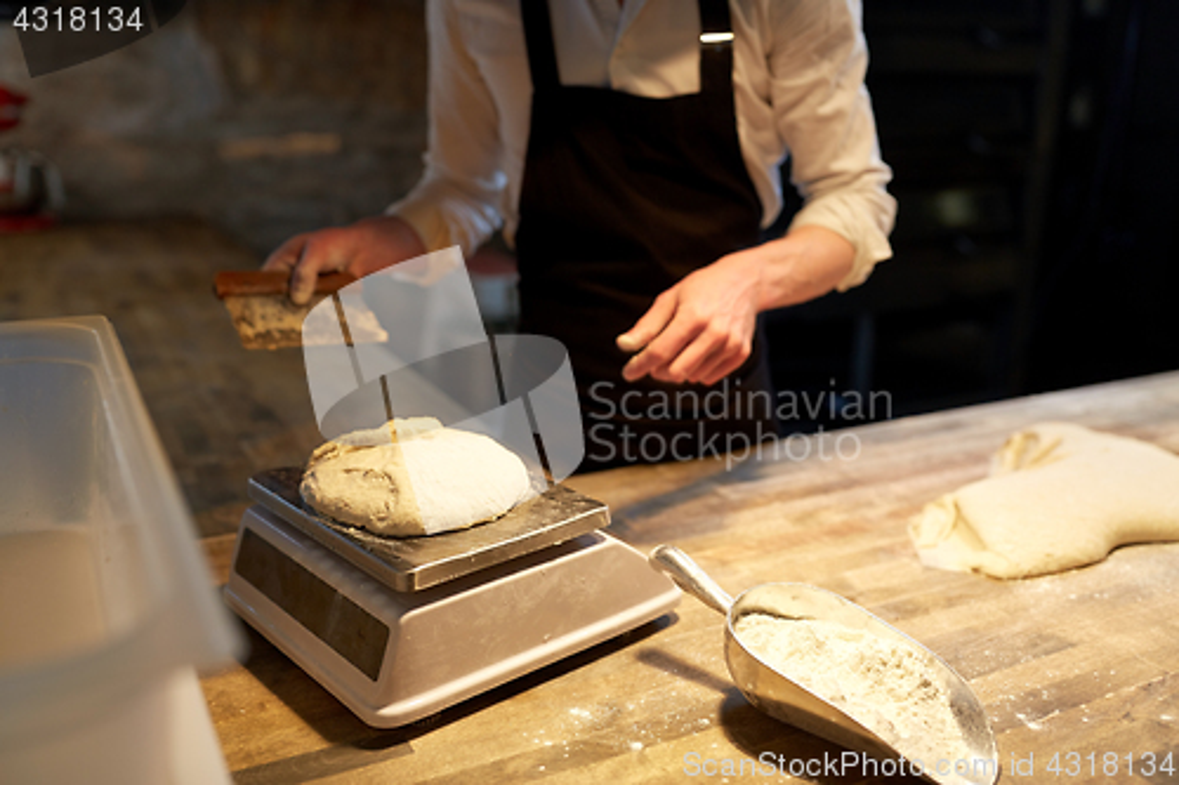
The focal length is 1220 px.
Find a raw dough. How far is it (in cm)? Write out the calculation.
Pixel: (413, 479)
Endpoints: (303, 479), (529, 479)
Span in the image = 529 - 303 = 226 px
Actual span: about 17.1 cm
Depth = focal length * actual span / span in the image = 1220 * 17.1 / 226 = 92.3 cm
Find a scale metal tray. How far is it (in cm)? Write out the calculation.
Pixel: (437, 548)
Endpoints: (248, 491), (607, 524)
Span in the image = sqrt((607 - 248)^2 + (524 - 491)^2) = 361 px
Actual span: about 26.4 cm
Depth = focal length * actual span / span in the image = 1220 * 26.4 / 361 = 89.2 cm
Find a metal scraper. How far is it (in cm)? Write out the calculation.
Pixel: (279, 312)
Endpoints: (218, 295), (385, 333)
Span in the image = sqrt((385 - 218)^2 + (333 - 295)^2) = 171 px
Actual span: about 15.9 cm
Depth = focal length * actual span / span in the image = 1220 * 15.9 / 171 = 113.4 cm
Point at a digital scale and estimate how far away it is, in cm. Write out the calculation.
Pixel: (432, 597)
Endpoints: (229, 597), (677, 597)
Span in the image = 677 - 229 = 448 px
Actual span: about 33.5 cm
Depth = focal length * actual span / span in the image = 1220 * 33.5 / 448 = 91.2 cm
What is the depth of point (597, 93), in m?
1.444
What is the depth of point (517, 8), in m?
1.458
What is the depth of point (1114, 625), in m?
1.024
